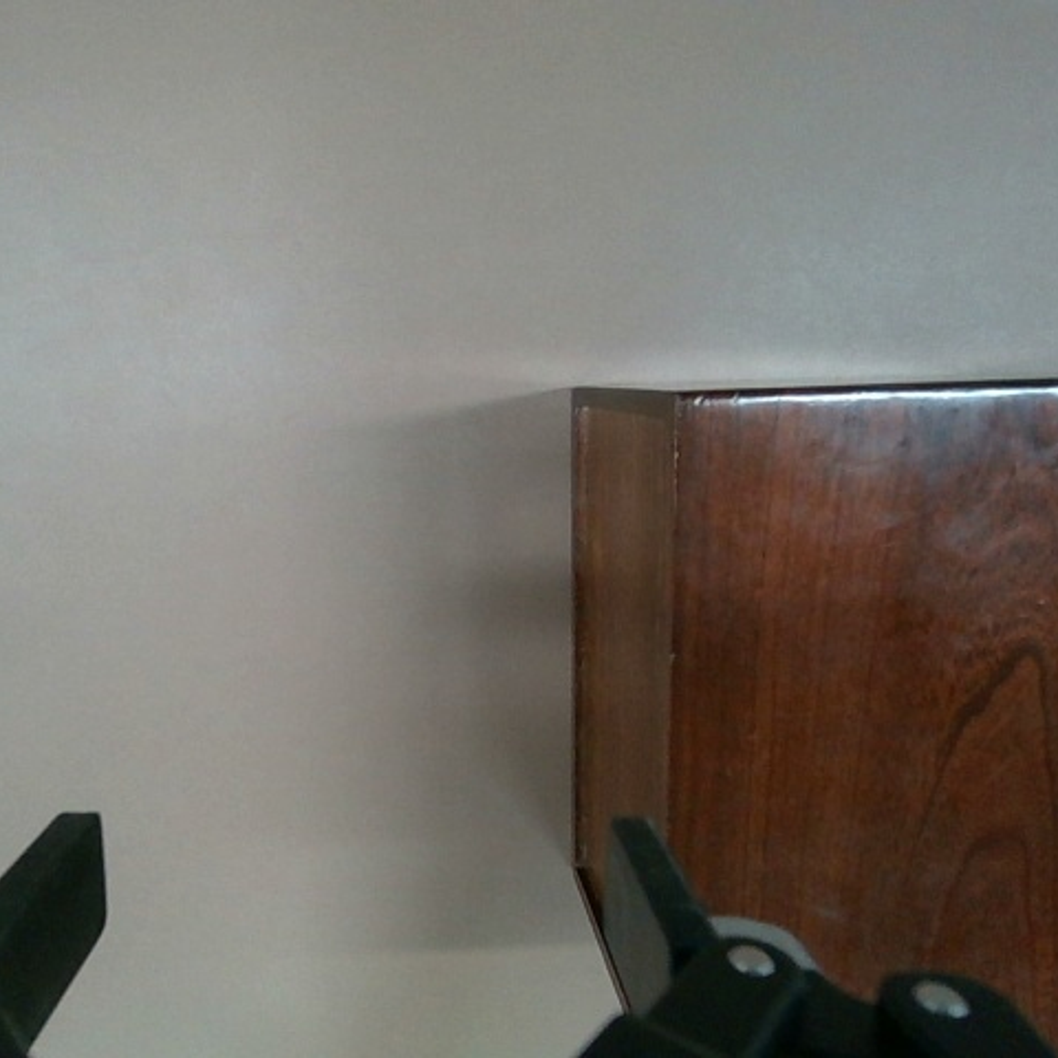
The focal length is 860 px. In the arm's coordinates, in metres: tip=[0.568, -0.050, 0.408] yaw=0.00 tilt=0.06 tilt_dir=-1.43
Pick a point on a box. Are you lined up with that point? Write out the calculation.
Box: pixel (887, 664)
Going straight down, the gripper lands at: (388, 540)
Gap right in the picture ≈ 0.223 m
Gap up in the picture ≈ -0.027 m
Picture right, in the arm's axes = (cos(yaw), sin(yaw)) = (cos(0.00), sin(0.00)) = (1.000, 0.000)
Picture up, in the arm's axes = (-sin(yaw), cos(yaw)) = (0.000, 1.000)
Move = gap right × picture right + gap up × picture up = 0.223 × (1.000, 0.000) + (-0.027) × (0.000, 1.000) = (0.223, -0.027) m
New position = tip + move = (0.568, -0.050) + (0.223, -0.027) = (0.791, -0.077) m
Distance to move = √(0.223² + (-0.027)²) = 0.225 m
Lined up (within 0.02 m)? 0.225 ≥ 0.02, so no
